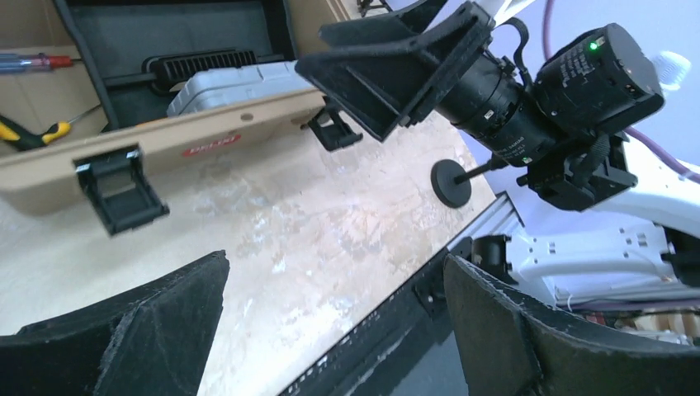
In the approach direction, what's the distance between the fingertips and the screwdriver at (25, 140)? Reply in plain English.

Close to 9.0 in.

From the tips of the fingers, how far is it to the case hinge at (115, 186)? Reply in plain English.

Close to 10.8 in.

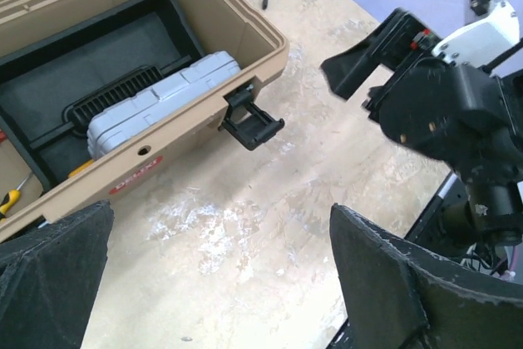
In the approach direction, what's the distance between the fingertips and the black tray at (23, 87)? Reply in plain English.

Close to 11.0 in.

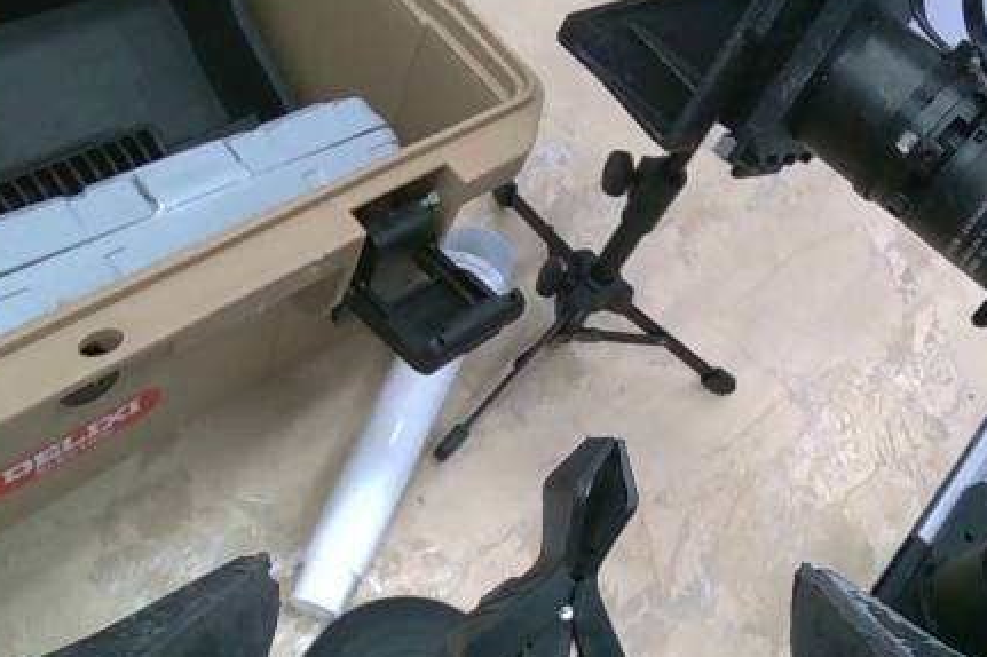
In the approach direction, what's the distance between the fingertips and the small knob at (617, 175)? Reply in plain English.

Close to 12.2 in.

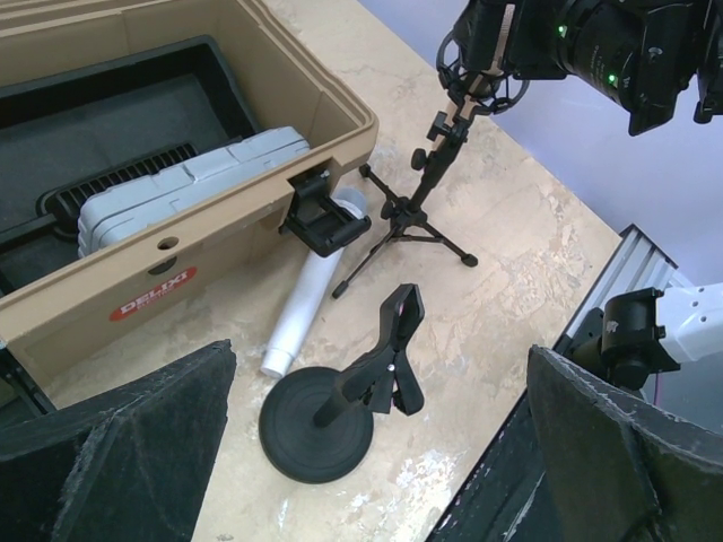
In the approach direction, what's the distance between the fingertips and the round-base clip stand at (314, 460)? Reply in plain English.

Close to 3.5 in.

